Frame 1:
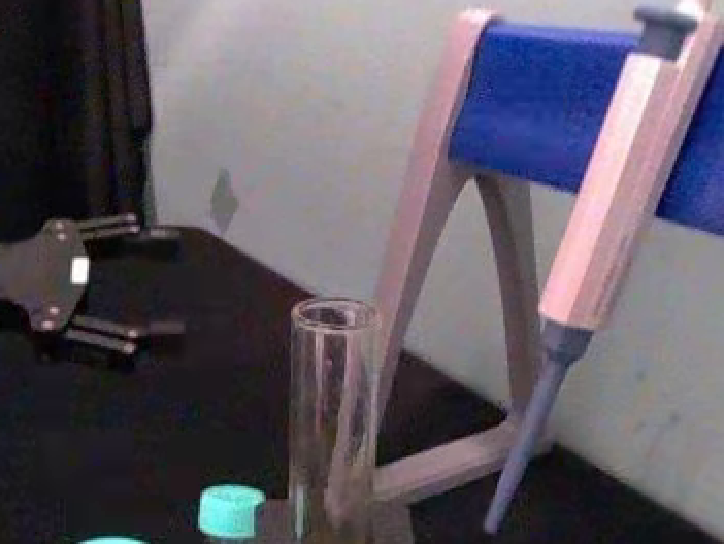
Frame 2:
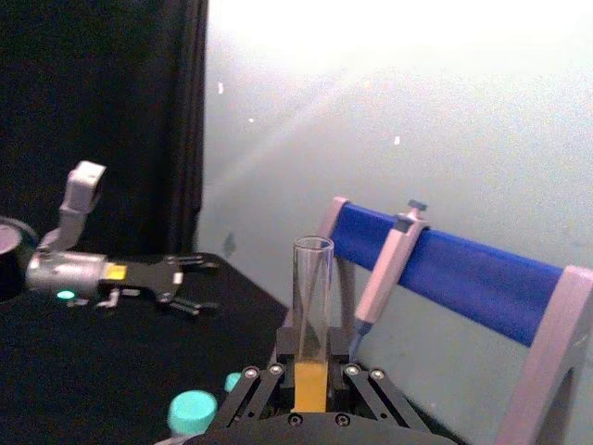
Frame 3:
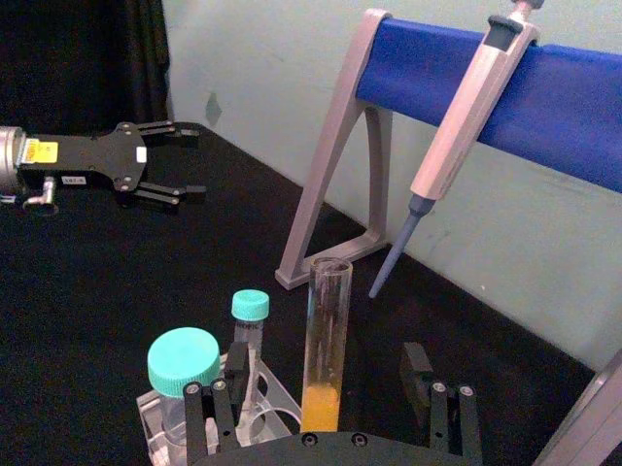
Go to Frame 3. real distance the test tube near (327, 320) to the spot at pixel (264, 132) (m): 0.56
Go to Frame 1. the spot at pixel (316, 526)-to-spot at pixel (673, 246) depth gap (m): 0.32
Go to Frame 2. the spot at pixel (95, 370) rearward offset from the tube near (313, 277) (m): 0.34
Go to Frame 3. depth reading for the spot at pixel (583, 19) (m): 0.30
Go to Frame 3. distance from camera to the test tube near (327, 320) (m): 0.17
